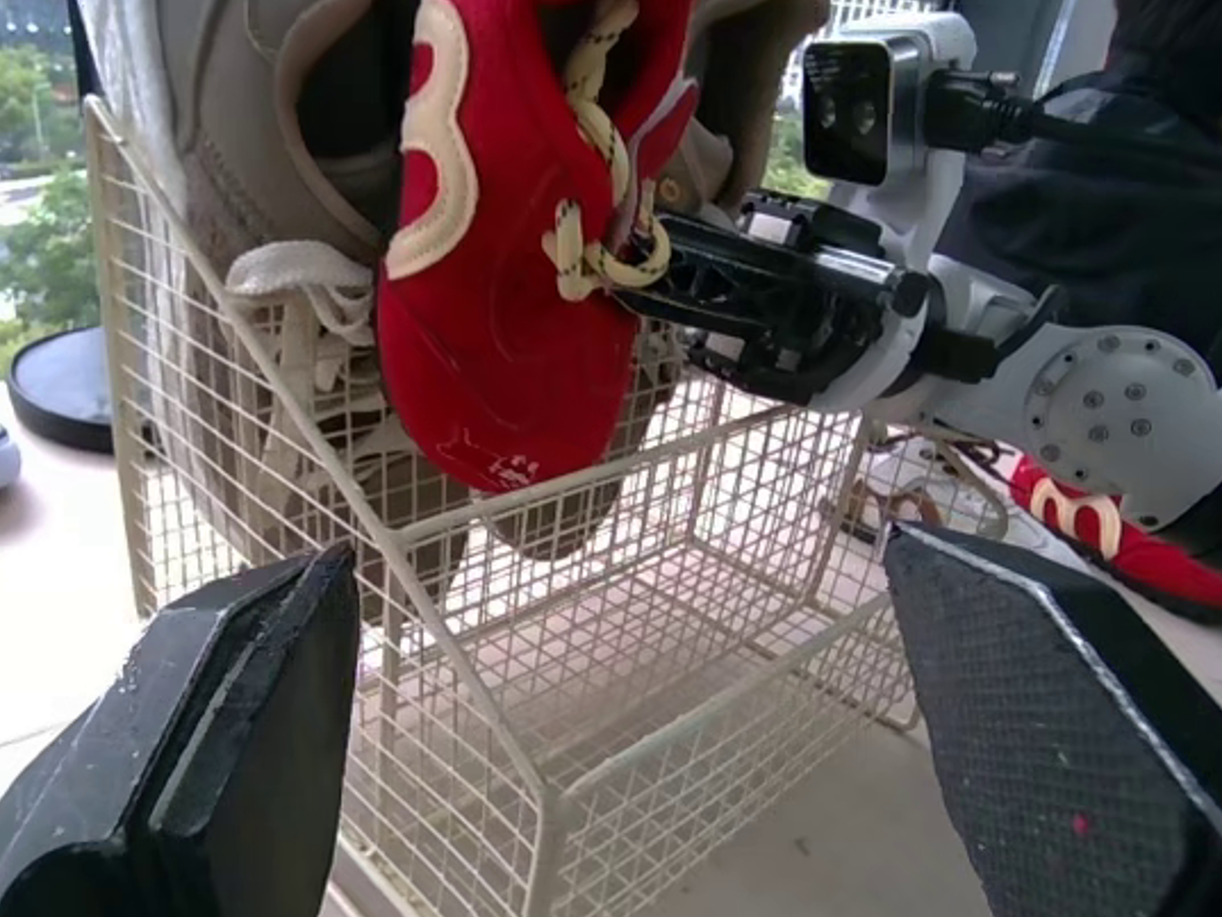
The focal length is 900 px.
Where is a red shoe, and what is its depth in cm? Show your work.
Location: (506, 372)
Opposite edges: (403, 203), (629, 234)
Span in the image = √((629 − 403)² + (234 − 203)²) = 228 px
Physical span ≈ 5.2 cm
Depth = focal length × physical span ÷ span in the image = 900 × 5.2 ÷ 228 = 20.5 cm
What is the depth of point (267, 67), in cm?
19.9
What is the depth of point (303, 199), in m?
0.22
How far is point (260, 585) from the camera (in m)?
0.08
